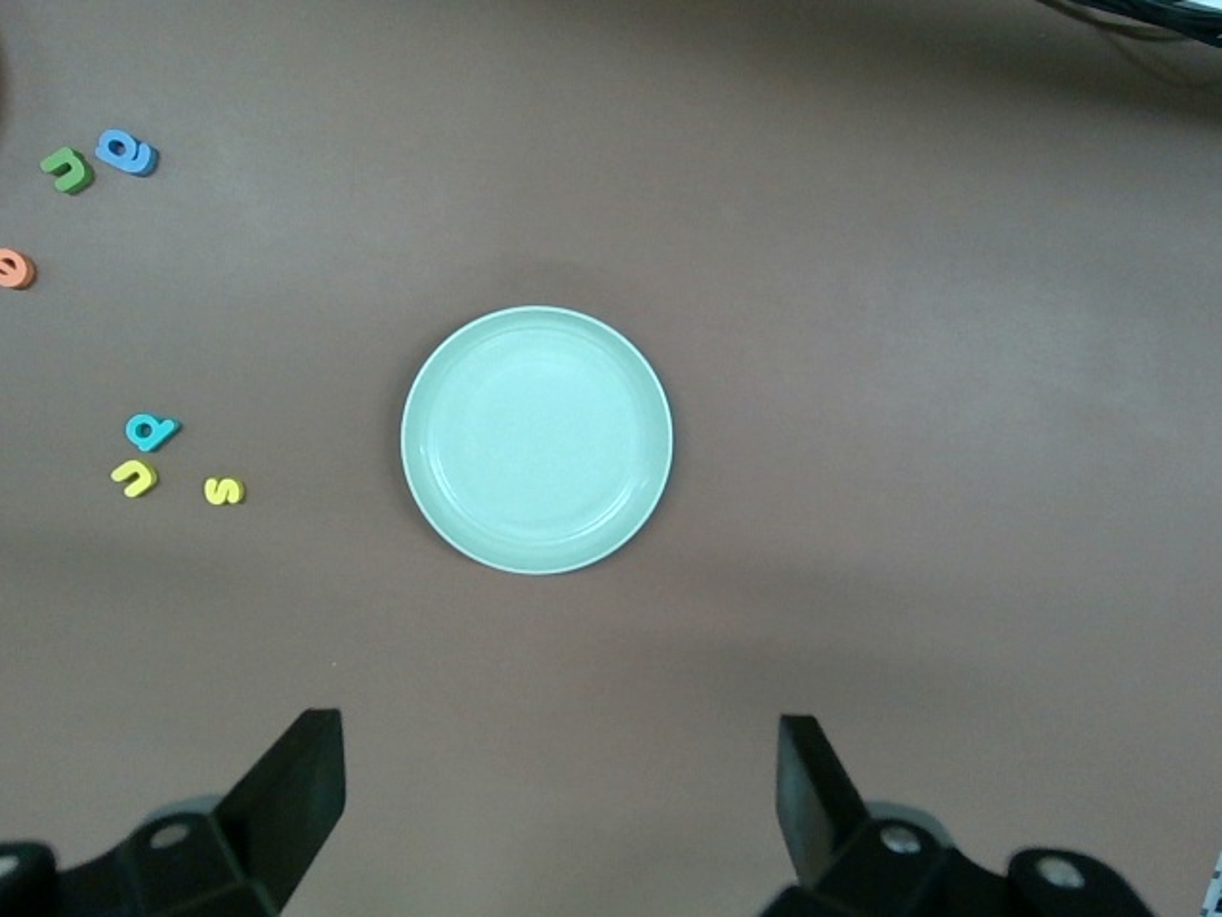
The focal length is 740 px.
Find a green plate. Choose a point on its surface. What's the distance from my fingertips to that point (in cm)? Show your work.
Where the fingertips would meet: at (567, 730), depth ~ 16.4 cm
Green plate: at (537, 415), depth ~ 56.2 cm
Ahead = object depth - fingertip depth = 56.2 - 16.4 = 39.8 cm
Right of the fingertips ~ -4.8 cm
Down from the fingertips ~ -9.5 cm
Distance = sqrt(ahead**2 + right**2 + down**2) = sqrt(39.8**2 + (-4.8)**2 + (-9.5)**2) = 41.2 cm
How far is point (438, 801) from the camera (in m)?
0.599
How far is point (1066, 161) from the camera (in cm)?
57.6
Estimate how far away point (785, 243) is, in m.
0.565
